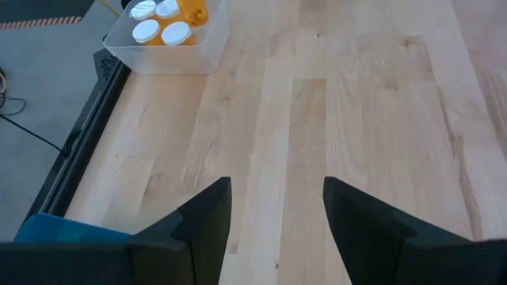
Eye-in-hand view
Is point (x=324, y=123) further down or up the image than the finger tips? Point (x=324, y=123) is further up in the image.
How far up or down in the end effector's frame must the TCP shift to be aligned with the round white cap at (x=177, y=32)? Move 0.083 meters up.
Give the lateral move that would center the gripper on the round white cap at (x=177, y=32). Close to 0.129 meters to the left.
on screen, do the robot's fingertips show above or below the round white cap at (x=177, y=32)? In the photo, the robot's fingertips are below the round white cap at (x=177, y=32).
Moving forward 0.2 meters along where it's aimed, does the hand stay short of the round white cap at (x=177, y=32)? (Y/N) Y
